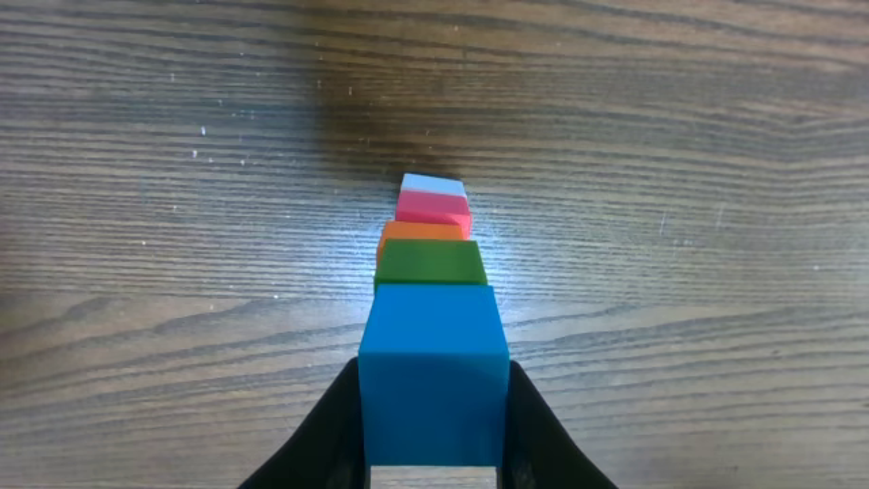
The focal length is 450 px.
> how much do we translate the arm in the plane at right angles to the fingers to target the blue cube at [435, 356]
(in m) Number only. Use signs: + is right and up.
[0.000, 0.022]
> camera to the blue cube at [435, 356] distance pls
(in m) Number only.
0.076
